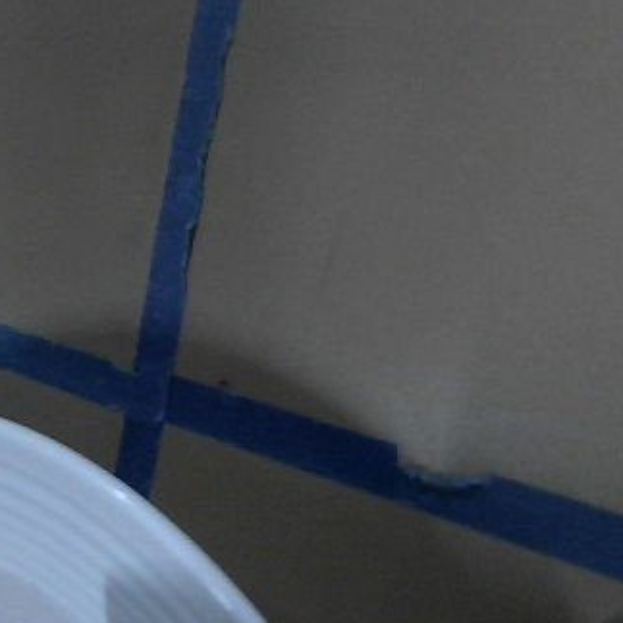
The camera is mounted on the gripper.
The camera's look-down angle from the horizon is 62 deg.
